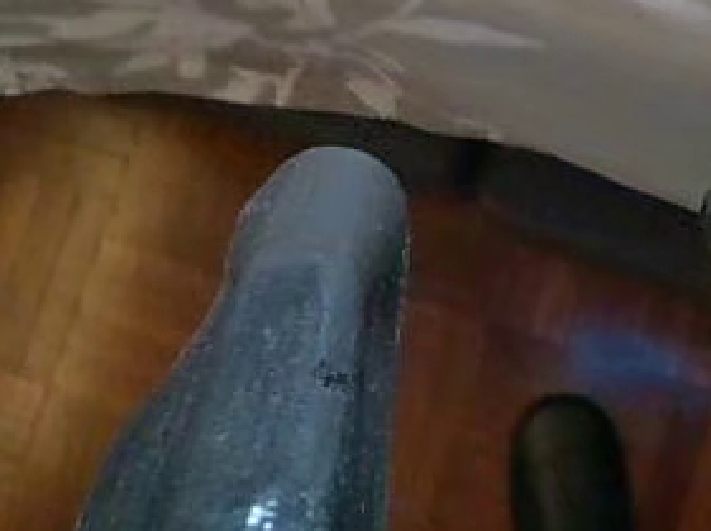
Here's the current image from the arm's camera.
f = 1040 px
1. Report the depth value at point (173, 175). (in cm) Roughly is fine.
Maybe 71 centimetres.
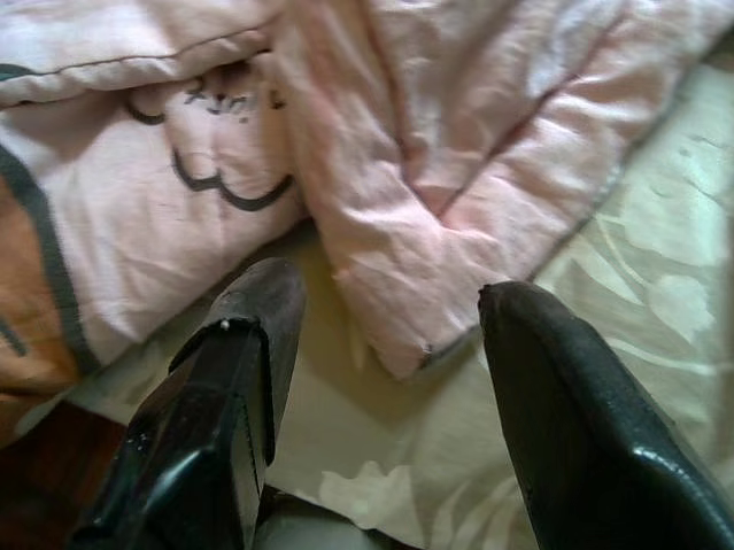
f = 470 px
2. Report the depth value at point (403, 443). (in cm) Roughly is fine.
Maybe 21 centimetres.
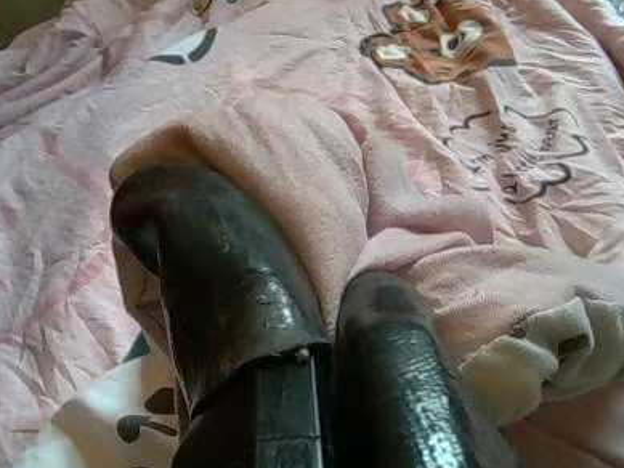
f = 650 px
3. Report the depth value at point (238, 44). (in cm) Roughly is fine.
Maybe 69 centimetres.
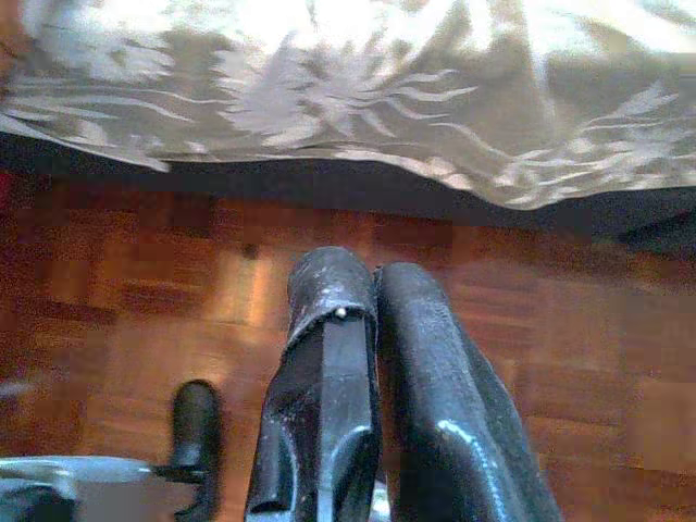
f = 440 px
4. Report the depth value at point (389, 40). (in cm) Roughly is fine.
Maybe 31 centimetres.
